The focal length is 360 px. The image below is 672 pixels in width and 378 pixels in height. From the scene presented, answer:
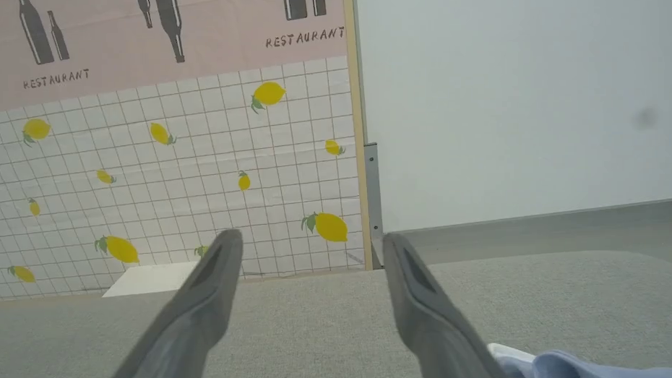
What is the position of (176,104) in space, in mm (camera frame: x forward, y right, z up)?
(787, -364, 194)

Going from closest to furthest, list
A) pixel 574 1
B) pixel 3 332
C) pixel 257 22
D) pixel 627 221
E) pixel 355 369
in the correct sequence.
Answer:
pixel 355 369 < pixel 3 332 < pixel 257 22 < pixel 574 1 < pixel 627 221

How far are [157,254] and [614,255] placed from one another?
942mm

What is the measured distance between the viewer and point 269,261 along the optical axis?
92.6 cm

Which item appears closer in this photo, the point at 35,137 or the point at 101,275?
the point at 35,137

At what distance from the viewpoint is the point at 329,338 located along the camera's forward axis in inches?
12.59

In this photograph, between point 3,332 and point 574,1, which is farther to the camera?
point 574,1

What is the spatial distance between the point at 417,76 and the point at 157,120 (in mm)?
660

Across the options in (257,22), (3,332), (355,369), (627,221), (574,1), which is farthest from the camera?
(627,221)

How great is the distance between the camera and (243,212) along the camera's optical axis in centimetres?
87.8

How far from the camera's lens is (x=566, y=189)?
1083 millimetres

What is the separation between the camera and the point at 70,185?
836 mm

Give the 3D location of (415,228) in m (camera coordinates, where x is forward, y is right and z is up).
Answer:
(1.103, 0.237, -0.123)

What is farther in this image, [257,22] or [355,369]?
[257,22]

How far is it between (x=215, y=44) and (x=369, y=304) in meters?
0.648

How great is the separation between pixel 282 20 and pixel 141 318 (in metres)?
0.629

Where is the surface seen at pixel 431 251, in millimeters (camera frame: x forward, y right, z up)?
(1084, 280, -189)

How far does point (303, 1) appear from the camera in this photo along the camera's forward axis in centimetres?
73.7

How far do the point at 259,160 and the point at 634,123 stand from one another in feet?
3.304

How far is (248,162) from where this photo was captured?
83.7cm

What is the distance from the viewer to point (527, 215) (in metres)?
1.107

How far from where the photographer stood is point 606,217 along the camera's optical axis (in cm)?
112.2

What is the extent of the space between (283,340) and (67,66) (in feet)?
2.679
